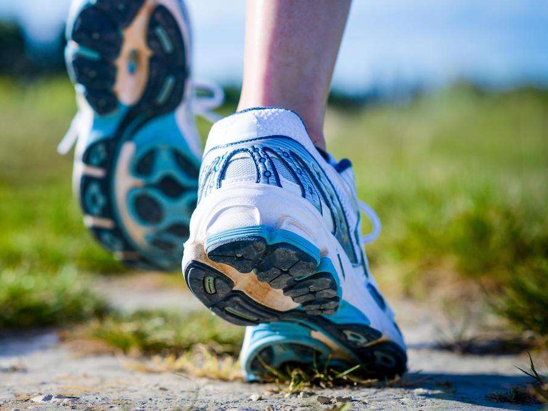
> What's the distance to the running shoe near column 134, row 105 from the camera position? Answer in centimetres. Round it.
about 72 centimetres
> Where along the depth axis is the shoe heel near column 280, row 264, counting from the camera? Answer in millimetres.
about 528 millimetres
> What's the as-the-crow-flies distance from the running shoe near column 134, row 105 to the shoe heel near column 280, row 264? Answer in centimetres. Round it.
about 24 centimetres
